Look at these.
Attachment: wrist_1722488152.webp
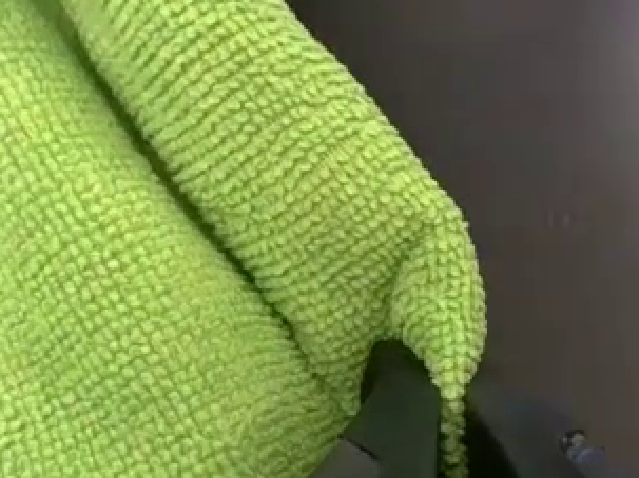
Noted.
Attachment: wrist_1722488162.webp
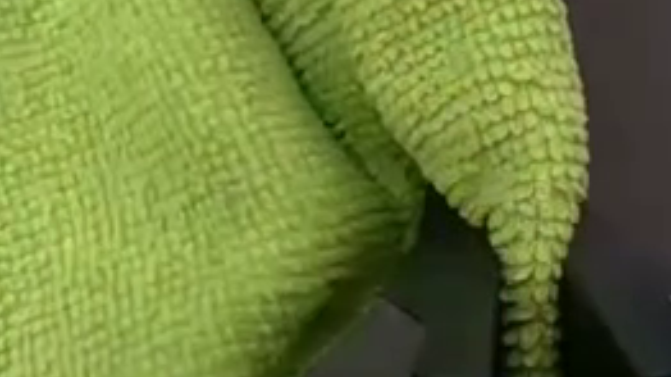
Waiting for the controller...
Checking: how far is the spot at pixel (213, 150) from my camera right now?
10.7 centimetres
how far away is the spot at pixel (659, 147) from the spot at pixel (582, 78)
1.6 centimetres
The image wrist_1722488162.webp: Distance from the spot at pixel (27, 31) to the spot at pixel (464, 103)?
6.1 centimetres
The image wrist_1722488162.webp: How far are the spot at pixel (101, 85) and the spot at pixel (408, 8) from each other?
4.3 centimetres
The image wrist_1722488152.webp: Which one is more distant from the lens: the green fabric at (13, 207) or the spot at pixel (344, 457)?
the green fabric at (13, 207)
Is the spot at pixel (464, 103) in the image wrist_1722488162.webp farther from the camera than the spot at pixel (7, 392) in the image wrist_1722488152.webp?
nope
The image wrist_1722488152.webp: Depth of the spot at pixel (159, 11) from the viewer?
10.9 centimetres
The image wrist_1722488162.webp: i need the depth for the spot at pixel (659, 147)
12.0 centimetres
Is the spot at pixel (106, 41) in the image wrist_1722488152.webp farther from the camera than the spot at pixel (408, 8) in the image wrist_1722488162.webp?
yep
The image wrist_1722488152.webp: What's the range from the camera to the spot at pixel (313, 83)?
10.5 centimetres
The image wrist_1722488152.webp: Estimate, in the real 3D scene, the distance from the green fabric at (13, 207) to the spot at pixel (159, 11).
4.1 centimetres
